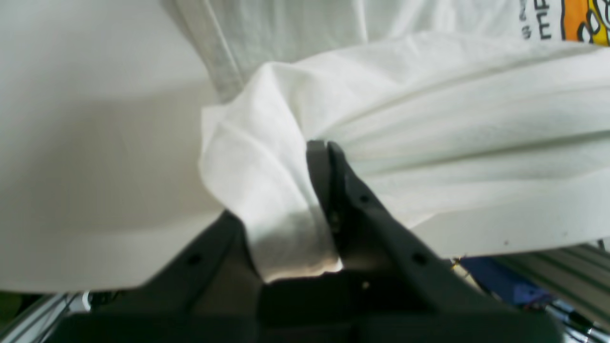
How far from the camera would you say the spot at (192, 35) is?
The camera is 17.8 centimetres from the spot at (192, 35).
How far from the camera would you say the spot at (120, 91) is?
The camera is 17.8 centimetres from the spot at (120, 91).
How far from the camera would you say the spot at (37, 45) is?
The camera is 17.0 centimetres from the spot at (37, 45).
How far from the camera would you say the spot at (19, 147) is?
The camera is 17.8 centimetres from the spot at (19, 147).
